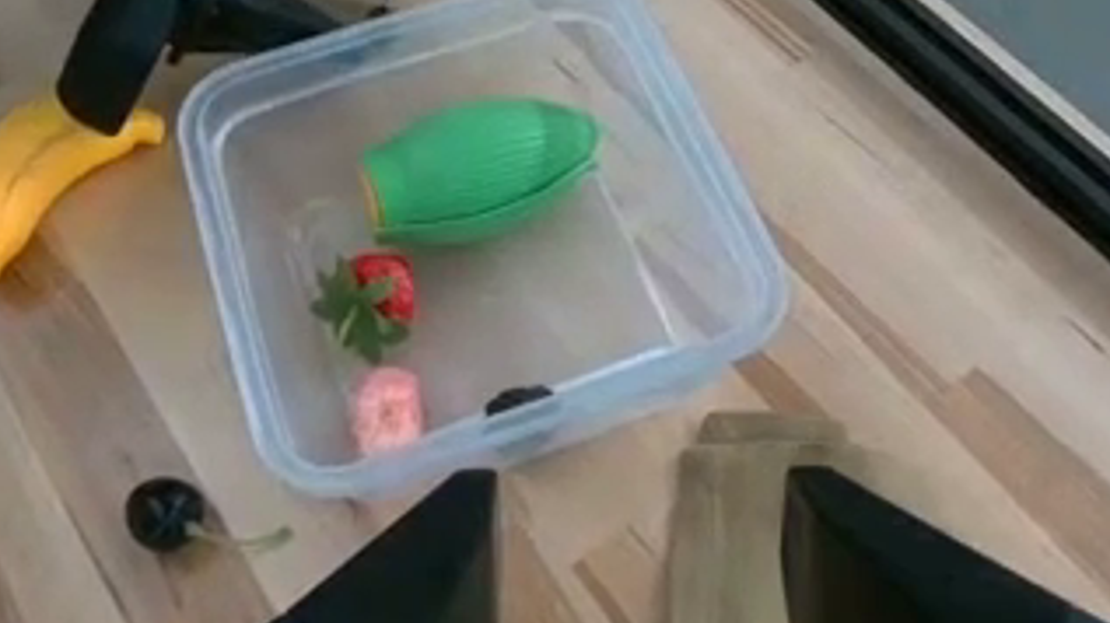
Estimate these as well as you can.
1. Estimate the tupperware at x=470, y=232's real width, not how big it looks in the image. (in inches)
7.0 in
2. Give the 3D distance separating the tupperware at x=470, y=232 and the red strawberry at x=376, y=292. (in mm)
42 mm
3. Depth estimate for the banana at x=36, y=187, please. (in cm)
44.3 cm
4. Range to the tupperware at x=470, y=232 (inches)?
16.2 in
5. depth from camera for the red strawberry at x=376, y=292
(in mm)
395 mm
